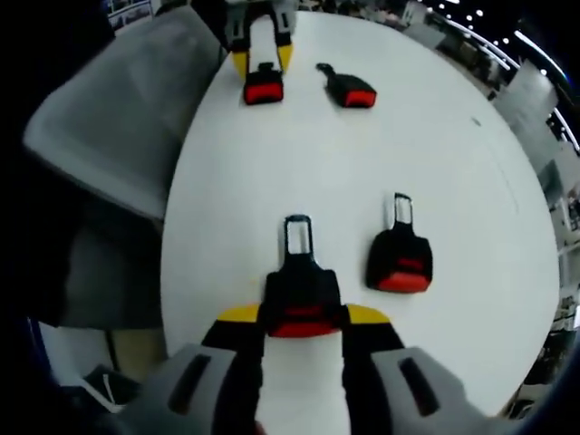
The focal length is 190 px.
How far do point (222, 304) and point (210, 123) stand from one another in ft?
0.670

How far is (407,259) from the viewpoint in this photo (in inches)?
4.71

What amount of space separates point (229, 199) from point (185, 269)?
0.073 metres

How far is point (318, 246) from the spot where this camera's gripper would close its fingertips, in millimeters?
51

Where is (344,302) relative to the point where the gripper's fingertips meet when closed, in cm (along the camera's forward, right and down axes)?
(1.0, 3.3, 0.0)

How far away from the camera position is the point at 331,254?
14.8cm

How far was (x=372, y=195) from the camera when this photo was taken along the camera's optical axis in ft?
0.555

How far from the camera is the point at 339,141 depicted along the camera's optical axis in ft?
0.628

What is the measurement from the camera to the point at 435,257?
0.149m

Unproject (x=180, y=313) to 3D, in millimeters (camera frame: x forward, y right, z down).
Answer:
(125, -96, 76)

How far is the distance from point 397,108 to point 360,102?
0.080m

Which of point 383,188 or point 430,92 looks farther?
point 430,92

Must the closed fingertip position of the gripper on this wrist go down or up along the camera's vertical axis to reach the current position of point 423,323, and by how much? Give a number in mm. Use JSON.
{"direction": "down", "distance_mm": 30}

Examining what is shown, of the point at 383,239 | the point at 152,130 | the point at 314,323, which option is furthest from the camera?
the point at 152,130

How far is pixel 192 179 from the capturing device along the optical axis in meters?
0.168

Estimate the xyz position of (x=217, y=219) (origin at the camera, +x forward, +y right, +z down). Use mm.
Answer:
(155, -67, -2)

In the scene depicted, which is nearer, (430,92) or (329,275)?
(329,275)

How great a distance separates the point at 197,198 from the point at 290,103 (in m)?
0.165

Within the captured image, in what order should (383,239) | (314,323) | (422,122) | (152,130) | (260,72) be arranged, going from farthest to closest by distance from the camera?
(422,122) > (260,72) > (152,130) > (383,239) > (314,323)

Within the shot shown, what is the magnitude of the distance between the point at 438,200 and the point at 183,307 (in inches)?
10.78

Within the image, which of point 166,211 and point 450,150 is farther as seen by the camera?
point 450,150

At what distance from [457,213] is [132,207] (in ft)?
1.134

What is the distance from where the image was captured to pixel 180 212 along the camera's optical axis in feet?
0.510

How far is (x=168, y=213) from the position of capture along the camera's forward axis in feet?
0.508

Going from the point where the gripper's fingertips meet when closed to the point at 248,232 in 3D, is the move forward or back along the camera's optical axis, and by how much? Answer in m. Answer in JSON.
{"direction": "forward", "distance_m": 0.027}

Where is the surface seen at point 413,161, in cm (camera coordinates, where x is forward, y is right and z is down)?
(18.9, 14.0, -7.1)

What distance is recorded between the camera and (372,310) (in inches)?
3.62
